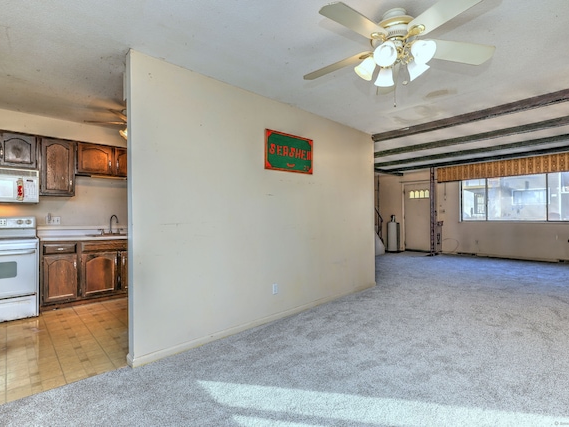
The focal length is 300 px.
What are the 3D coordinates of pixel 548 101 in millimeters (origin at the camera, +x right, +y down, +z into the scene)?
(3017, -1280, 3394)

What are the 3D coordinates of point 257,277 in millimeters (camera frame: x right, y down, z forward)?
(-295, 701, 3282)

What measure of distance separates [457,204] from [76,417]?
30.2ft

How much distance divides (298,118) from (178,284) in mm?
2396

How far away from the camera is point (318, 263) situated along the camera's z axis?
397cm

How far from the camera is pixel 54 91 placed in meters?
3.17

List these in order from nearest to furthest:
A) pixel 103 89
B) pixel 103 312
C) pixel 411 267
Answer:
1. pixel 103 89
2. pixel 103 312
3. pixel 411 267

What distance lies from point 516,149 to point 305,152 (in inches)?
202

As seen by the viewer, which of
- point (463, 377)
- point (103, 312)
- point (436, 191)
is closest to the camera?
point (463, 377)

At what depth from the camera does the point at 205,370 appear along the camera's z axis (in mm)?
2318

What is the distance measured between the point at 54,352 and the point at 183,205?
1.73 metres

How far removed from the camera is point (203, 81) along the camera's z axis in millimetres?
2844

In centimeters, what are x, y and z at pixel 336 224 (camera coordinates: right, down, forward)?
(74, 16, 426)

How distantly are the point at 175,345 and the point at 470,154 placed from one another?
6.91 meters

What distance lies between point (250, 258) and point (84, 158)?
2912mm

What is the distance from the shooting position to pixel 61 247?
12.6 ft

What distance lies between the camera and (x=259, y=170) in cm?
331

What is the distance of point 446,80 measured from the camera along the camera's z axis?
9.82 feet

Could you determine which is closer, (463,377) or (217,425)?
(217,425)

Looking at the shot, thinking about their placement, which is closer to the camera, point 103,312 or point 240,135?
point 240,135

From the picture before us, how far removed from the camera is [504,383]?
209 cm

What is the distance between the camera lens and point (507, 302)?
393 cm

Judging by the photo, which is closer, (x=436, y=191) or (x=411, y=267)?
(x=411, y=267)
